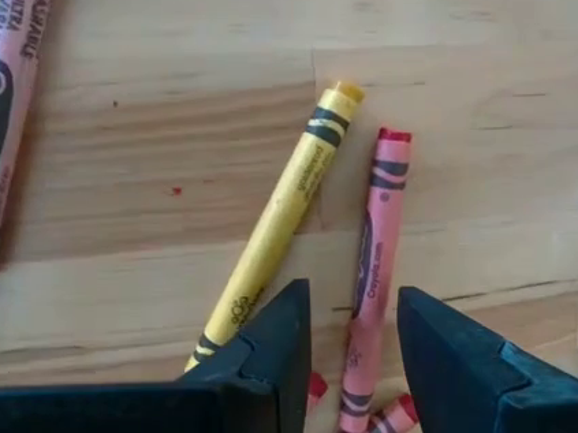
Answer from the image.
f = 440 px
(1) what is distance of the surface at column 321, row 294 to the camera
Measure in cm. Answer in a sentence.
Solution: In camera coordinates, the surface at column 321, row 294 has a depth of 11.5 cm.
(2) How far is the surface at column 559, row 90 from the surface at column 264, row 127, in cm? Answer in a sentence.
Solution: The segment joining the surface at column 559, row 90 and the surface at column 264, row 127 has a length of 7.6 cm.
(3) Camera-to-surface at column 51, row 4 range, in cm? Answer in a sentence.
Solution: The camera depth at the surface at column 51, row 4 is 9.6 cm.
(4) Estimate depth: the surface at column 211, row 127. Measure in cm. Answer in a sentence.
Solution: The depth of the surface at column 211, row 127 is 10.4 cm.
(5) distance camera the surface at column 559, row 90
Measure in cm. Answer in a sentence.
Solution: The surface at column 559, row 90 lies at roughly 10.9 cm from the camera.
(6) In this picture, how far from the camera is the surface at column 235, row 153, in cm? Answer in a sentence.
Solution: The distance between the lens and the surface at column 235, row 153 is 10.6 cm.
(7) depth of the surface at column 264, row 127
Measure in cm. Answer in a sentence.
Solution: The surface at column 264, row 127 appears at a camera distance of 10.5 cm.
